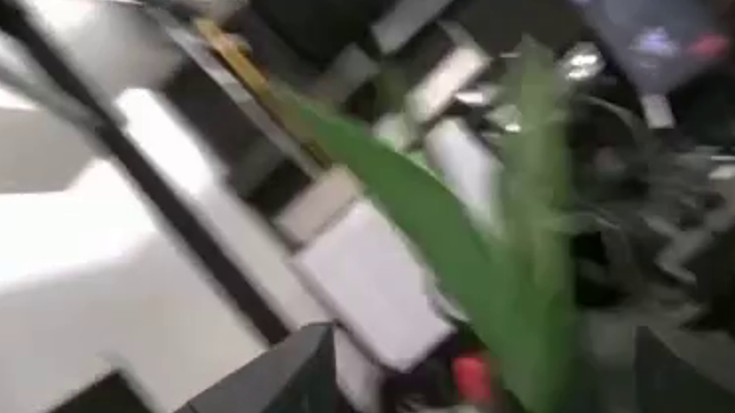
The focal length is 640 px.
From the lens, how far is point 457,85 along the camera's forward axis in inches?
148.67

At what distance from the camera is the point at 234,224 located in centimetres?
396.6

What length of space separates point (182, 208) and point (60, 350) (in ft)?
8.981

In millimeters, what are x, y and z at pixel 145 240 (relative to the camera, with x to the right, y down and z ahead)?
(-1260, 198, 3835)

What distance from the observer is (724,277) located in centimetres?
98.5

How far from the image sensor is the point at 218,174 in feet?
13.565

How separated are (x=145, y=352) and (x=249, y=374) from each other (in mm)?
3622

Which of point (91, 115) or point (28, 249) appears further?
point (28, 249)

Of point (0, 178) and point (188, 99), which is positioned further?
point (188, 99)

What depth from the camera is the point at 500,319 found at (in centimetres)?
15.7

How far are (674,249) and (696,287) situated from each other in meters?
0.073

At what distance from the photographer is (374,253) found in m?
3.588

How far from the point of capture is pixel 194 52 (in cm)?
405.7

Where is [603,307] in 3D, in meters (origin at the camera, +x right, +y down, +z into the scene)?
(0.095, 0.040, 0.247)

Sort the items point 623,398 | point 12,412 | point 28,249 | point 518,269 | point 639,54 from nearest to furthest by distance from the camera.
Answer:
point 518,269
point 623,398
point 639,54
point 12,412
point 28,249

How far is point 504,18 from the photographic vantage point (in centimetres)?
367.2

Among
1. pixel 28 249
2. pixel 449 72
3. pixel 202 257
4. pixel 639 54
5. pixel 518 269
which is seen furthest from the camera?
pixel 449 72

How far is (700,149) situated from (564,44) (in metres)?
2.384

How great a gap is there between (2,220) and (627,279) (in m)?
3.688

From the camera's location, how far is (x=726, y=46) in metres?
1.005

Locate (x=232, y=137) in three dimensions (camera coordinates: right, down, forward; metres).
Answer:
(-0.818, -0.421, 4.101)

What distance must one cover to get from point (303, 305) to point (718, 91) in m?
2.801

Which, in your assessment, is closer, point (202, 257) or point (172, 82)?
point (202, 257)
